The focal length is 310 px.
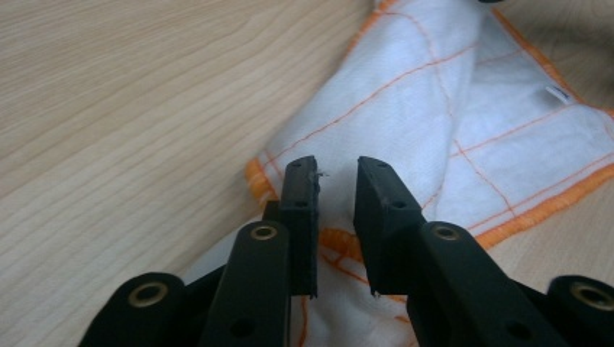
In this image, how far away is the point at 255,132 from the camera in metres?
0.142

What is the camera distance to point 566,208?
15.1 cm

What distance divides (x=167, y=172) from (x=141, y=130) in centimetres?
2.4

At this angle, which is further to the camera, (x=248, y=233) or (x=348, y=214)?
(x=348, y=214)

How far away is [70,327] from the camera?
0.101 meters

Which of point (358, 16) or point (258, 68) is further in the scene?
point (358, 16)

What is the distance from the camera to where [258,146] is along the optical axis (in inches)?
5.48

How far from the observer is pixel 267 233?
70 millimetres

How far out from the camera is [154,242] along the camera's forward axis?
0.116 meters

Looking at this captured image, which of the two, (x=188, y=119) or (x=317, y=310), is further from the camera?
(x=188, y=119)

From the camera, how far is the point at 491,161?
0.156 metres

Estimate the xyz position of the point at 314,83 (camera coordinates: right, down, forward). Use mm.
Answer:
(5, -46, 160)

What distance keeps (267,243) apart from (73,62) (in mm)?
141

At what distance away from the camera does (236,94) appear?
14.9 cm

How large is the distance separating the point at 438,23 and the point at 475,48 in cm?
3.1

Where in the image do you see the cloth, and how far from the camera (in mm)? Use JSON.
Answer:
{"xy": [433, 109], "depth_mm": 137}

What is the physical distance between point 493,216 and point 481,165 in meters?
0.026

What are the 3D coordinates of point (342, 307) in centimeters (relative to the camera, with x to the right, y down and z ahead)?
(1.1, 4.1, 9.5)
